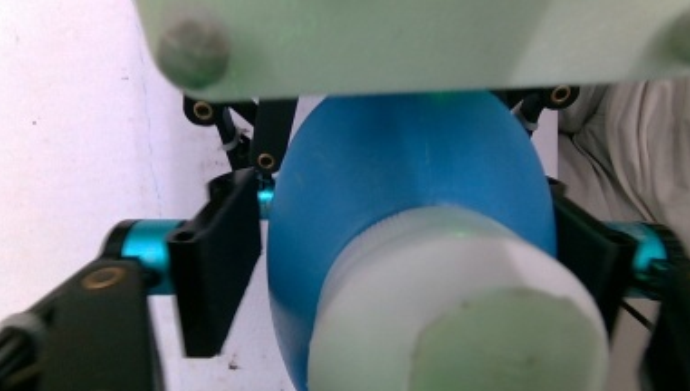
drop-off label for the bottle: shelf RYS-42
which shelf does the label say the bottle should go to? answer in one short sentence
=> it should go to shelf RYS-42.
distance from camera to the point at column 73, row 67, in centimetres?
=> 27.1 cm, roughly.
Quick one: the point at column 593, row 189 or the blue bottle seen at column 397, row 178, which is farther out from the camera?
=> The point at column 593, row 189 is the farther one.
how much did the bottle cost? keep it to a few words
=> can't tell from the photo
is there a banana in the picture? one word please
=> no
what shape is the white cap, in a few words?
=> round, like a cylinder
